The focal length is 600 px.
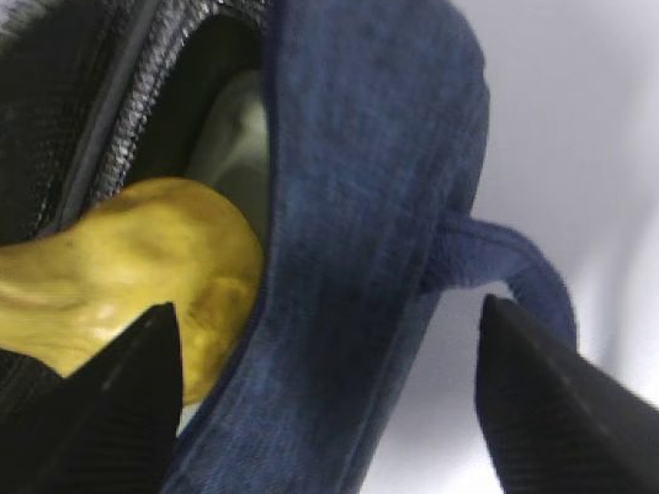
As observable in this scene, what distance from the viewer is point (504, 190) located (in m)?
0.264

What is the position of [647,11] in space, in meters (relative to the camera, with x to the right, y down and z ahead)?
(0.130, -0.096, 0.245)

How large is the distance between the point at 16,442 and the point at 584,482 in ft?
0.227

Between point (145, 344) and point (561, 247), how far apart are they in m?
0.198

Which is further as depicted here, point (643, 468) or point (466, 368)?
point (466, 368)

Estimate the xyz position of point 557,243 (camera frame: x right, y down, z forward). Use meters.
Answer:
(0.095, -0.002, 0.252)

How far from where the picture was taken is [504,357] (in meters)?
0.103

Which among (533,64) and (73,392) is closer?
(73,392)

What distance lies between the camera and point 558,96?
0.256 meters

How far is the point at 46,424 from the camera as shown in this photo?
7.9 centimetres

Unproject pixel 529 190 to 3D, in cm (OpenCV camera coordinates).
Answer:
(8.6, -2.4, 25.9)

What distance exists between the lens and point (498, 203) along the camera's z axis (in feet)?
0.872

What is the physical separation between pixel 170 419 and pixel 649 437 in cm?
7.8

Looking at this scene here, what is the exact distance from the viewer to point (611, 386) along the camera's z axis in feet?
0.289

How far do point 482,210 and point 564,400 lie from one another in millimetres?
193

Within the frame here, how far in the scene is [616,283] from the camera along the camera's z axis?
241mm

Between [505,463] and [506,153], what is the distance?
0.599ft

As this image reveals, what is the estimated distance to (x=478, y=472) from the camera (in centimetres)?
26.7

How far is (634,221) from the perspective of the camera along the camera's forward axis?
0.786 ft

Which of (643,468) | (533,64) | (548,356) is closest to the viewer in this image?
(643,468)

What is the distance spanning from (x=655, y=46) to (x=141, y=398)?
0.241 meters

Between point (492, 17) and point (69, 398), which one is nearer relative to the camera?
point (69, 398)

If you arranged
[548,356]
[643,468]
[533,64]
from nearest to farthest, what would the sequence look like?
[643,468]
[548,356]
[533,64]
